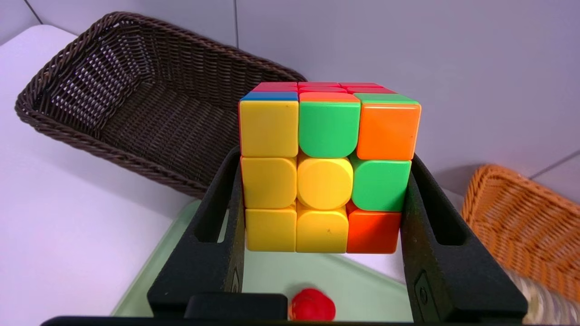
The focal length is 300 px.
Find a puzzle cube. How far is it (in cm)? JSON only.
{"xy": [325, 173], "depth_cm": 10.6}
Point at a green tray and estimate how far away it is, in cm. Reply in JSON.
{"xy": [369, 297], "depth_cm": 34.8}
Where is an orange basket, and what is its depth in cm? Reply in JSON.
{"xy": [522, 220], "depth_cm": 37.8}
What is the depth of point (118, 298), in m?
0.32
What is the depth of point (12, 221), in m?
0.35
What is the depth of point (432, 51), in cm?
28.8
